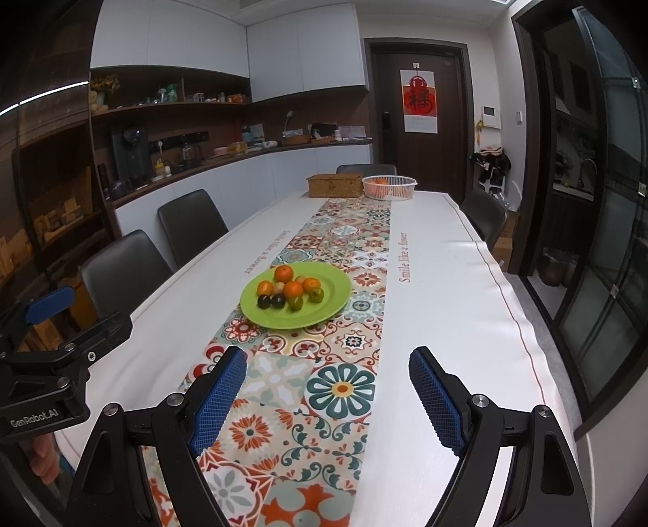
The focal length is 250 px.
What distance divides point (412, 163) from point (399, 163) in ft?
0.445

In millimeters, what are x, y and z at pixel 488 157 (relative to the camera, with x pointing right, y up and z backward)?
(1350, 1023, -1602)

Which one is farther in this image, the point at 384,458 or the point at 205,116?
the point at 205,116

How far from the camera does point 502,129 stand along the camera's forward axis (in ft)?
5.030

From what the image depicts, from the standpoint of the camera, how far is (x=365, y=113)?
1875mm

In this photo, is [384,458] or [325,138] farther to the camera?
[325,138]

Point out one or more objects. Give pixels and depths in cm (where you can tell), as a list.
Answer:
- white mesh basket (389, 187)
- green plate (328, 302): 45.6 cm
- woven box (335, 185): 111.7 cm

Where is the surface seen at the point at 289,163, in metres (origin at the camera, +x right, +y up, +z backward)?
(-0.338, 1.024, -2.034)

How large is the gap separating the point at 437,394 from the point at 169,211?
131.4cm

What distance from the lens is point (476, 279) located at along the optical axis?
49.1 centimetres

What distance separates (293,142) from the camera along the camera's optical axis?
201.6 cm

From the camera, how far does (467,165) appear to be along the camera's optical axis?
191.8 centimetres

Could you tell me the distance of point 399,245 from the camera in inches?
25.82

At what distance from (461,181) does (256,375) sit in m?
2.535

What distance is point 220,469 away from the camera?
0.211 meters

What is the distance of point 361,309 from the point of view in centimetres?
44.8

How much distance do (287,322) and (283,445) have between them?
20.9 centimetres
